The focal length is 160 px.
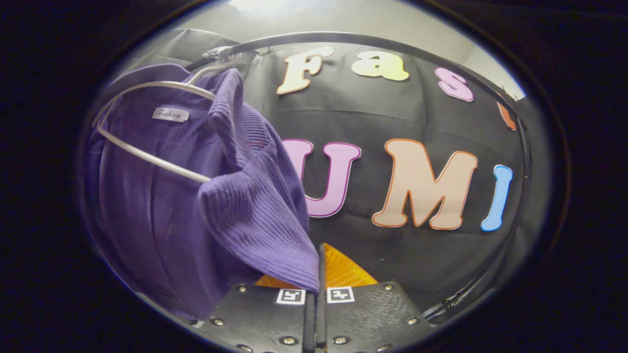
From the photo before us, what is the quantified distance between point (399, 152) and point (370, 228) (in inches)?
10.88

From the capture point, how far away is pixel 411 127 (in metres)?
0.403

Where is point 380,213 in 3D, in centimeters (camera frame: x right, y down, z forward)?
(19.9, 11.4, 43.7)

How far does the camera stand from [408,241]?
40.2 cm

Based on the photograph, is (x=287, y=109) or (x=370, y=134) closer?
(x=370, y=134)

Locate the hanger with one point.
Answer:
(153, 159)

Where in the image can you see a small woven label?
[170, 114]

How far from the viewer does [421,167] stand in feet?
1.249

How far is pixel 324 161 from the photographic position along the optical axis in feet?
1.700

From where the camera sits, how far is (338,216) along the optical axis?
0.488 m

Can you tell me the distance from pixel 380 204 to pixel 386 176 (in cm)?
9.9

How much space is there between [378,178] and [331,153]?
6.94 inches

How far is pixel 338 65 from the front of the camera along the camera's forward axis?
20.80 inches

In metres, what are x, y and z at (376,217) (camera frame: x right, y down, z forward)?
(0.188, 0.129, 0.441)

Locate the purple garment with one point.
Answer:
(255,211)

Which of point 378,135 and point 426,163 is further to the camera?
point 378,135

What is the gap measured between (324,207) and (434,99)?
2.053 ft

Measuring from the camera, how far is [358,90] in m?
0.484

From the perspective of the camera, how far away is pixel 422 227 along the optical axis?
1.280 feet
